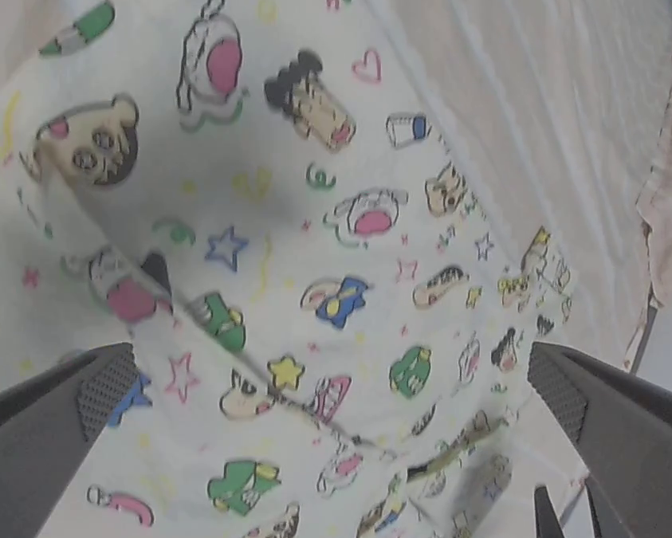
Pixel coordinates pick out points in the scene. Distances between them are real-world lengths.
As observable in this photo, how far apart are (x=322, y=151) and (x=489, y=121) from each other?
0.185 meters

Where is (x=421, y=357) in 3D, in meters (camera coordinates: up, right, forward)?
(-0.076, 0.071, 0.352)

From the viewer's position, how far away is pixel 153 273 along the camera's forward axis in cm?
18.7

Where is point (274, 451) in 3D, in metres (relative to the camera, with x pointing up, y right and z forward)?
(-0.117, -0.038, 0.261)

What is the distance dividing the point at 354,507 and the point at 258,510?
0.310 ft

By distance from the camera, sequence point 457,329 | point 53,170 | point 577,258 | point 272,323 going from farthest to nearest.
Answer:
point 577,258 > point 457,329 > point 272,323 > point 53,170

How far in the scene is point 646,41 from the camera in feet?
2.115

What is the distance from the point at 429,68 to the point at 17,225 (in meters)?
0.272

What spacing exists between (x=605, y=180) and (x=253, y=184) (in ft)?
1.874

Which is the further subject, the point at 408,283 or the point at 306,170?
the point at 408,283

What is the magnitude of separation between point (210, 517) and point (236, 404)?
88 mm

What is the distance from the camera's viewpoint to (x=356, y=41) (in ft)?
0.747

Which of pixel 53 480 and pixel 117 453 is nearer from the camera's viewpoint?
pixel 53 480

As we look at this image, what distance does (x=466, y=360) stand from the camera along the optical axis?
40.2 cm

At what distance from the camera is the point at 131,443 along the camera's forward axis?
0.670 feet

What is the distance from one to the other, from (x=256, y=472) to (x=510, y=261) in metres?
0.304

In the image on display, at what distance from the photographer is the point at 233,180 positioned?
20.7 centimetres

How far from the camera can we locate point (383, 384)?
0.331 metres

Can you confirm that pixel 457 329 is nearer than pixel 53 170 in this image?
No

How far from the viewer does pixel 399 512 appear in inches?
14.26

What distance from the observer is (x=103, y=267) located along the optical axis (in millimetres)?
162

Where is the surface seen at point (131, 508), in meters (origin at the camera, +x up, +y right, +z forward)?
(-0.139, -0.110, 0.212)

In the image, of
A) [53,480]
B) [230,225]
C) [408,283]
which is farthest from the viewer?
[408,283]
